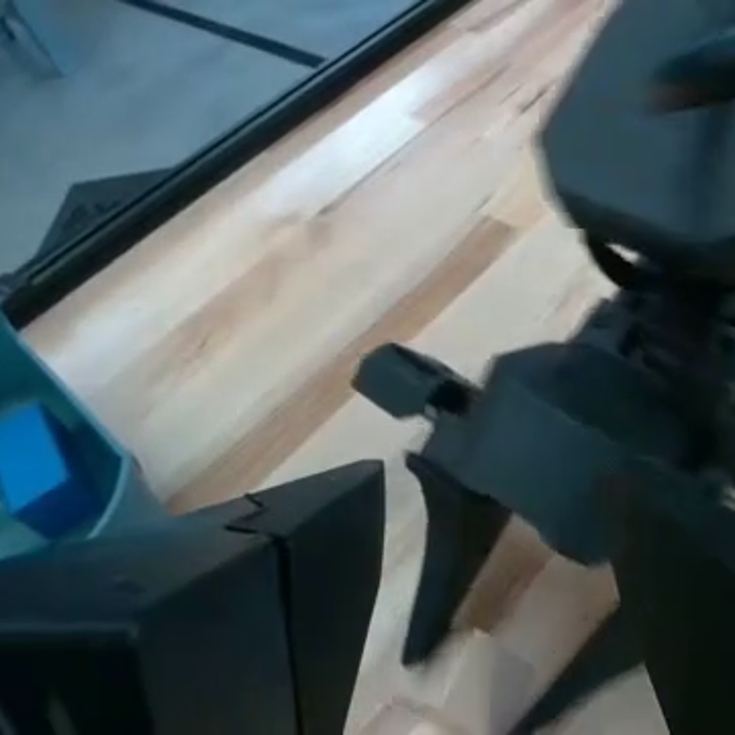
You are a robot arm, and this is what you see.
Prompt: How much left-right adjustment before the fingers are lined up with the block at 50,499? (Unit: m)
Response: left by 0.193 meters

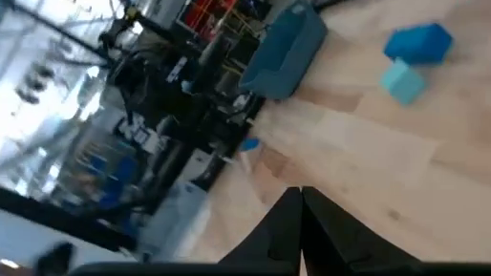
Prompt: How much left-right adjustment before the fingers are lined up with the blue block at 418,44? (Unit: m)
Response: right by 0.133 meters

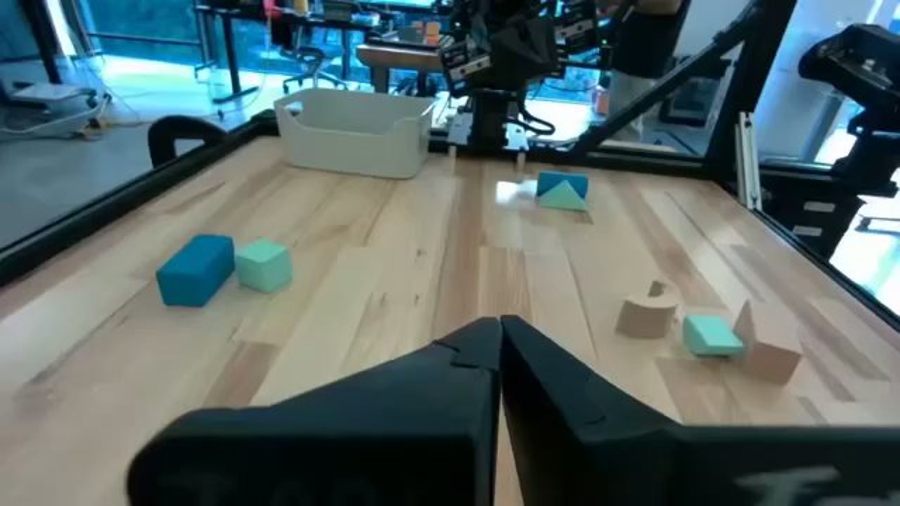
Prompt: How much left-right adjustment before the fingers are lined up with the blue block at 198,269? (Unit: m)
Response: left by 0.199 meters

